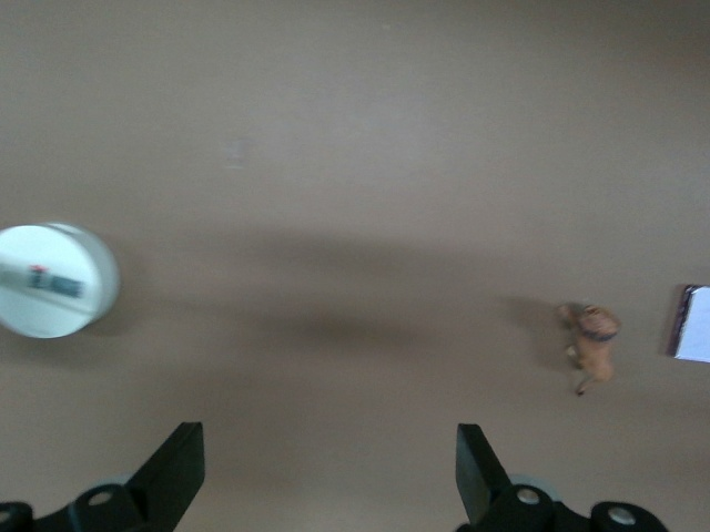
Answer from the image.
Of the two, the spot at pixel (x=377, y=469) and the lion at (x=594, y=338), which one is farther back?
The spot at pixel (x=377, y=469) is farther.
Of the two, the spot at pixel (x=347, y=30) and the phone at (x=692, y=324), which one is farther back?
The phone at (x=692, y=324) is farther.
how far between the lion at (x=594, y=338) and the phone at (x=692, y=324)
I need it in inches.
Roughly 5.8 inches in a straight line.
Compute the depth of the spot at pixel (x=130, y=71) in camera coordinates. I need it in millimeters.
Somewhere near 423 millimeters.
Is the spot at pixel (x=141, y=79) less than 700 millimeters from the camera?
Yep.
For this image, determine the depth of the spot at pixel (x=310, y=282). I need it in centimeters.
47.1 centimeters.
